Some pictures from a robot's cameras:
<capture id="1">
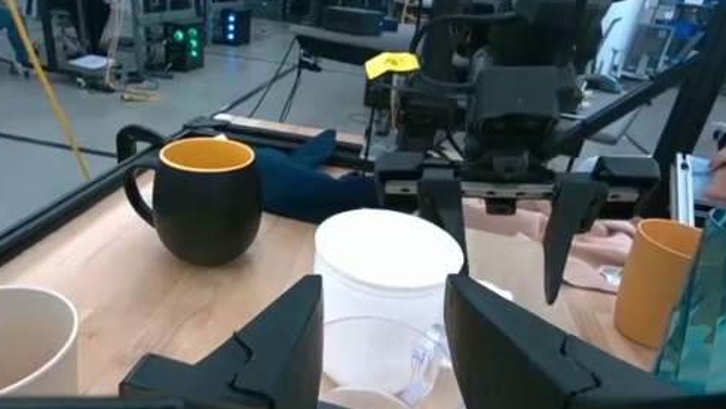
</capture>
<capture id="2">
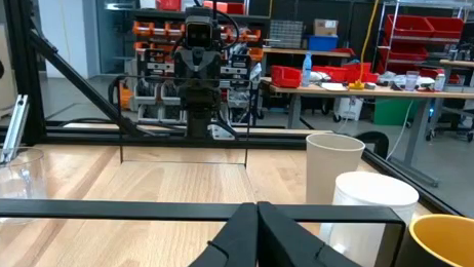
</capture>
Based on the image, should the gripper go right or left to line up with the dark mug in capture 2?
right
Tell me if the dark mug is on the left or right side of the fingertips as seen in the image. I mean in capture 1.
left
